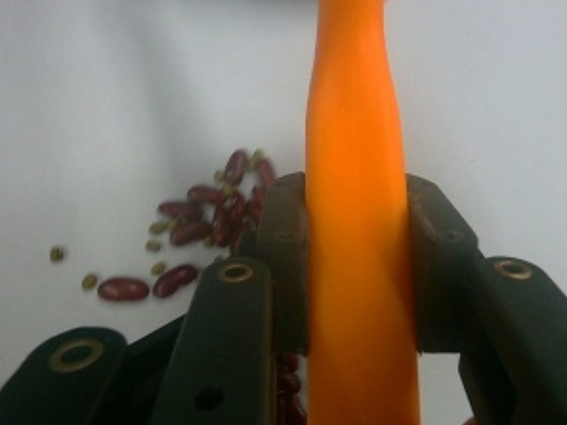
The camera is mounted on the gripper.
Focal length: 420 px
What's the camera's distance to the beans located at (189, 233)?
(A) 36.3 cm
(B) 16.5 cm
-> B
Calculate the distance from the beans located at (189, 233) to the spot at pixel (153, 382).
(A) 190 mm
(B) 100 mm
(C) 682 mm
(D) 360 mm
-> B
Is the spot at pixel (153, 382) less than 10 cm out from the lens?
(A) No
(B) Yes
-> B
